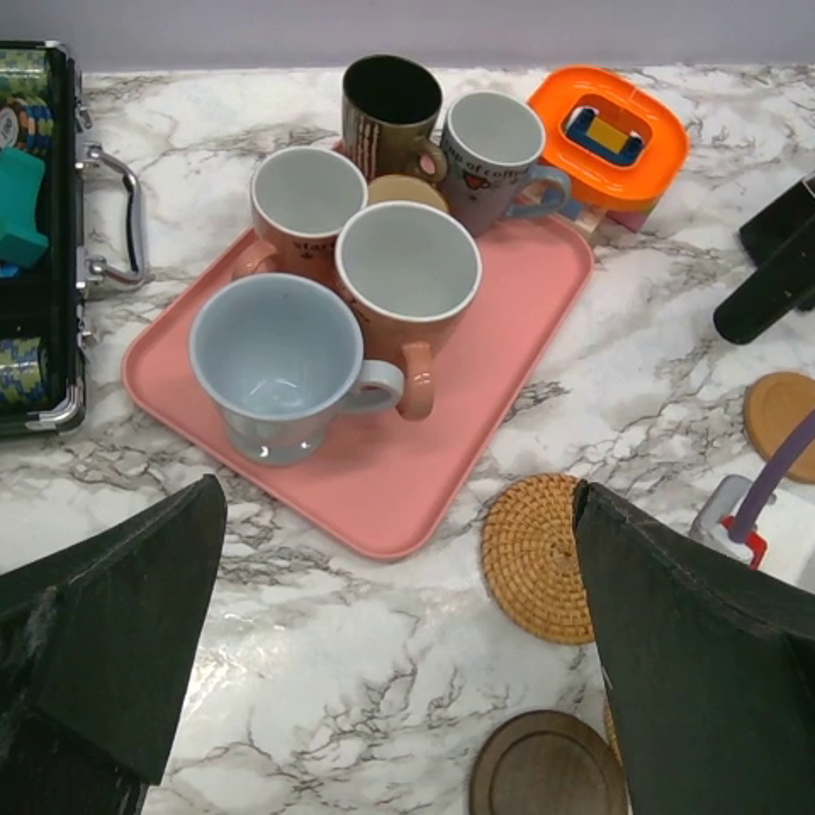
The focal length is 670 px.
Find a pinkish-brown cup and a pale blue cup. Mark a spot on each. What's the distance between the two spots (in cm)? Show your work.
Pinkish-brown cup: at (408, 262), depth ≈ 39.5 cm
Pale blue cup: at (494, 136), depth ≈ 46.1 cm
Offset across the image ≈ 11.9 cm
Depth offset = 46.1 − 39.5 = 6.6 cm
Total distance = √(offset across the image² + depth offset²) = √(11.9² + 6.6²) = 13.6 cm
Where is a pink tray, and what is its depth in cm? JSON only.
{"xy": [381, 483], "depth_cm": 41.7}
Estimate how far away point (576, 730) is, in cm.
37.5
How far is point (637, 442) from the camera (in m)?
0.469
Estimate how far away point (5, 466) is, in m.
0.380
